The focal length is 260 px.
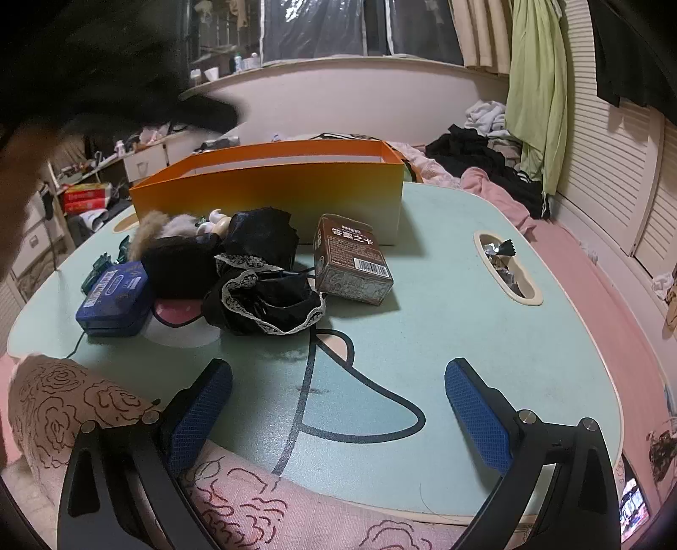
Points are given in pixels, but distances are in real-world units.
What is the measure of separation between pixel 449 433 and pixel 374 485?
1.54 inches

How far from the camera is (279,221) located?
0.150 meters

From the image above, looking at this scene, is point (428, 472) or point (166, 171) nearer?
point (428, 472)

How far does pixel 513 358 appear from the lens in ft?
0.387

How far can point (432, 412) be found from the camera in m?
0.101

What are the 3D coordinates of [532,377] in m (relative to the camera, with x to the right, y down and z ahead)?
(0.107, 0.049, 0.107)

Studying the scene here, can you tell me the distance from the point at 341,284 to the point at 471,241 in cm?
14.6

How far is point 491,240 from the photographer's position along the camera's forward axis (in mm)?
221

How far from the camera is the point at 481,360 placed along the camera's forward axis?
12.0cm

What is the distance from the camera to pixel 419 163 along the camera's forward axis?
2.152 ft

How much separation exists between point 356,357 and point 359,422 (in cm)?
3.5

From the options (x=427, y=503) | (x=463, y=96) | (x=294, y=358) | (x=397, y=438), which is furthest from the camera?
(x=463, y=96)

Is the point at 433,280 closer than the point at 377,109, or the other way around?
the point at 433,280

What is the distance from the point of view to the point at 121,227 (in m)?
0.293

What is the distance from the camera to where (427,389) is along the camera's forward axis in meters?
0.110

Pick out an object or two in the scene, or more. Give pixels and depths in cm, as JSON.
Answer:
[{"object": "brown carton", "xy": [351, 265], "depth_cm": 14.1}, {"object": "blue tin", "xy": [116, 298], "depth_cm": 12.7}, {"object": "mint-green table", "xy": [444, 317], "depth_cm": 14.5}]

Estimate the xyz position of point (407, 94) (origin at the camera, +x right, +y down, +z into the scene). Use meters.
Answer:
(0.370, -1.026, 1.075)

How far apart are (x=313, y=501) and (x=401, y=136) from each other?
5.002 feet
